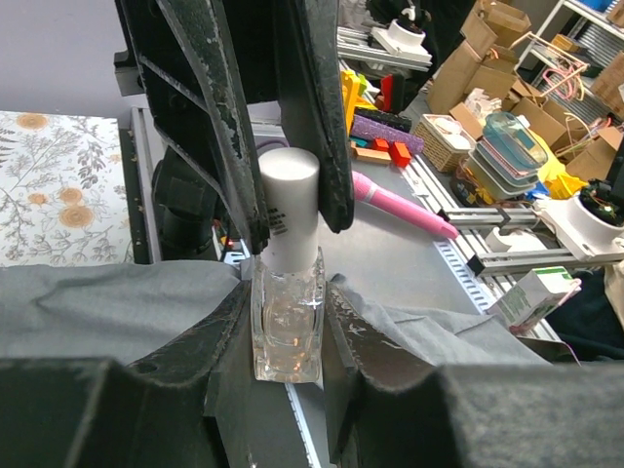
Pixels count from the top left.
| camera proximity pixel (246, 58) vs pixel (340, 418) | pixel (340, 418) |
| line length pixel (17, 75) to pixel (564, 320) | 1074 millimetres |
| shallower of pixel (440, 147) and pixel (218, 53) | pixel (218, 53) |
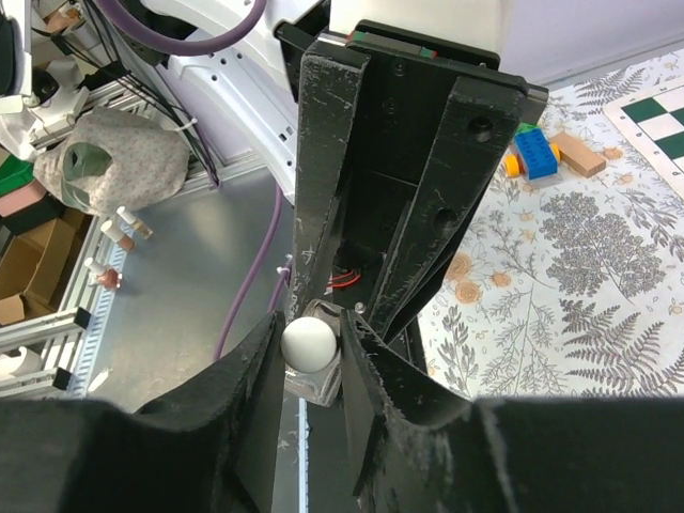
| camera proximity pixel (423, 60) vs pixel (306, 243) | pixel (423, 60) |
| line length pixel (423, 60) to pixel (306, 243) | 72 millimetres |
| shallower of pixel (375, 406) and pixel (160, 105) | pixel (375, 406) |
